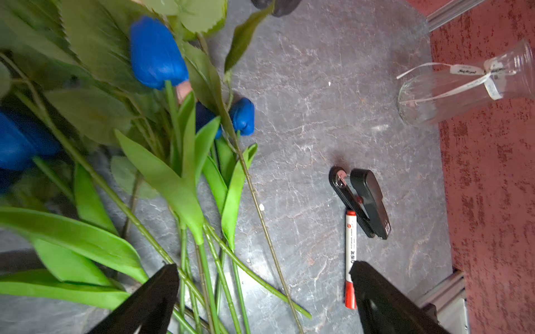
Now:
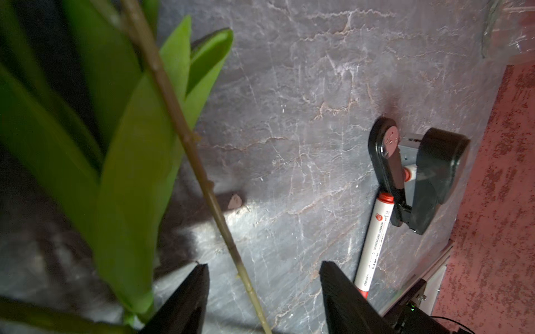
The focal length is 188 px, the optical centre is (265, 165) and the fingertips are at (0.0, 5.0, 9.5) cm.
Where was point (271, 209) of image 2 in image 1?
[278, 213]
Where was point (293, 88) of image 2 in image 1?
[282, 158]
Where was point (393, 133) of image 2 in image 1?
[342, 174]
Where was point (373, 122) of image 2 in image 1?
[329, 169]
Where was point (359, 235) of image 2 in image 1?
[340, 240]
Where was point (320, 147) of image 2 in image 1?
[299, 183]
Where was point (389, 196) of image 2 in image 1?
[352, 211]
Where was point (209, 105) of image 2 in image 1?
[250, 168]
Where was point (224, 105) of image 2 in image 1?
[255, 167]
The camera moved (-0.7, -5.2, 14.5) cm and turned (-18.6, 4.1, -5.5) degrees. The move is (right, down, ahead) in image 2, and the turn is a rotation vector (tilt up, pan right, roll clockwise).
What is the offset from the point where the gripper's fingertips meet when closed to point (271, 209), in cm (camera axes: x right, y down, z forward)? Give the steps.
In image 1: (278, 213)
Lens distortion: small
Corrected for the turn = (278, 213) rotated by (18.6, -4.1, 5.5) degrees = (263, 151)
Parallax in y = 151 - 209 = -58 px
Pixels from centre = 151 - 165 = -14 px
Depth = (focal length × move down - pixels from centre × move ahead) / parallax = (188 × (-5.2) - (-14) × 14.5) / (-58) = (-977.6 - (-203)) / (-58) = -774.6 / (-58) = 13.4 cm
Right of the camera ≈ 0.4 cm
Down from the camera ≈ 2.9 cm
Offset = (right, down, depth) - fingertips = (0.4, 2.9, 13.4) - (0.0, 5.0, 9.5) = (0.4, -2.1, 3.9) cm
Between the fingers? no
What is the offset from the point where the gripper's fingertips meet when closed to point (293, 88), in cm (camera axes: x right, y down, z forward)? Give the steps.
In image 1: (282, 158)
Lens distortion: small, but non-square pixels can throw off triangulation
Depth by eye ≈ 11.4 cm
Right of the camera ≈ 1.7 cm
Down from the camera ≈ -4.4 cm
Offset = (right, down, depth) - fingertips = (1.7, -4.4, 11.4) - (0.0, 5.0, 9.5) = (1.7, -9.4, 1.9) cm
Between the fingers? no
